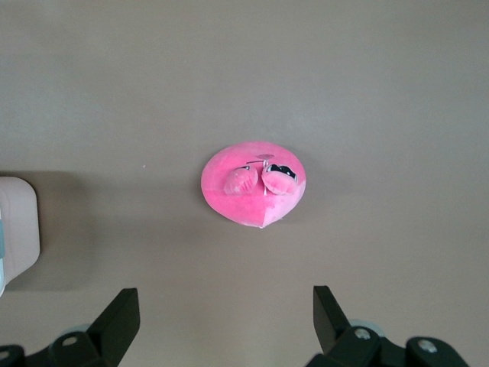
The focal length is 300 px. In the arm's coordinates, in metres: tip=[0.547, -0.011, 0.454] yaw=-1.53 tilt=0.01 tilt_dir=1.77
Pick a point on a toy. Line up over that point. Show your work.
Toy: at (254, 180)
Where the gripper would land: (238, 198)
Offset right in the image ≈ 0.023 m
Offset up in the image ≈ 0.034 m
Image right, in the arm's axes = (cos(yaw), sin(yaw)) = (cos(-1.53), sin(-1.53)) = (0.041, -0.999)
Image up, in the arm's axes = (-sin(yaw), cos(yaw)) = (0.999, 0.041)
Move = offset right × image right + offset up × image up = 0.023 × (0.041, -0.999) + 0.034 × (0.999, 0.041) = (0.035, -0.022) m
Target = tip + move = (0.547, -0.011) + (0.035, -0.022) = (0.582, -0.033) m
Distance to move = √(0.035² + (-0.022)²) = 0.041 m
Lined up before moving (within 0.02 m)? 0.041 ≥ 0.02, so no
